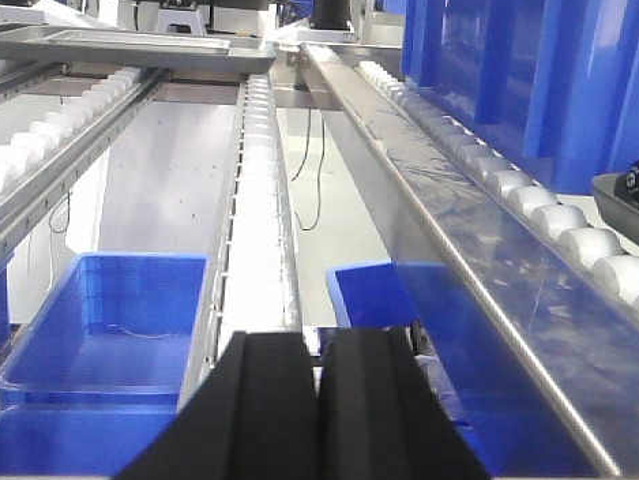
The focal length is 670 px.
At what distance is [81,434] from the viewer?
2.594ft

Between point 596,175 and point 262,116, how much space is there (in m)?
0.286

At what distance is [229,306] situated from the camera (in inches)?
9.94

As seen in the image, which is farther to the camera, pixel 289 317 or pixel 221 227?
pixel 221 227

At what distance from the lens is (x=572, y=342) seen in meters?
0.203

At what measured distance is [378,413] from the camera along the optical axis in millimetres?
87

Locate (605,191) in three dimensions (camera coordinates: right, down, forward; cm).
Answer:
(15.1, -2.6, 35.6)

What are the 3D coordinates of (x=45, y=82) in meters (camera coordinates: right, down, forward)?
(-0.346, -0.199, 0.843)

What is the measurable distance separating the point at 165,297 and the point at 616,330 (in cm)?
114.1

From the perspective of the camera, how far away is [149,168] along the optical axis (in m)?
1.570

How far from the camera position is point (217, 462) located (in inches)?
3.02

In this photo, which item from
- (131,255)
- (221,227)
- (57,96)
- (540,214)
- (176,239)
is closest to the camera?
(221,227)

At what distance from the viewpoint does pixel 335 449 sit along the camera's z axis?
3.16 inches

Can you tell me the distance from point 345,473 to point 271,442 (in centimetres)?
1.2

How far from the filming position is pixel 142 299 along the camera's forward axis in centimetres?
127.4

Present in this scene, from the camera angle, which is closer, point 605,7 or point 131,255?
point 605,7

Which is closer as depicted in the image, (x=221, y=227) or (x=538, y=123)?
(x=221, y=227)

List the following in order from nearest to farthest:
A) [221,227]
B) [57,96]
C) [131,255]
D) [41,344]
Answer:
[221,227]
[57,96]
[41,344]
[131,255]

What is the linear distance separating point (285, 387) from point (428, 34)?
0.654 metres

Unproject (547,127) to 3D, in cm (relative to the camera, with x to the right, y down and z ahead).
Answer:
(13.6, -6.7, 40.0)

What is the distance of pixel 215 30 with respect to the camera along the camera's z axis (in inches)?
62.36

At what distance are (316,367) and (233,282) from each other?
175 millimetres

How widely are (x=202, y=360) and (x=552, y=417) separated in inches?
4.24
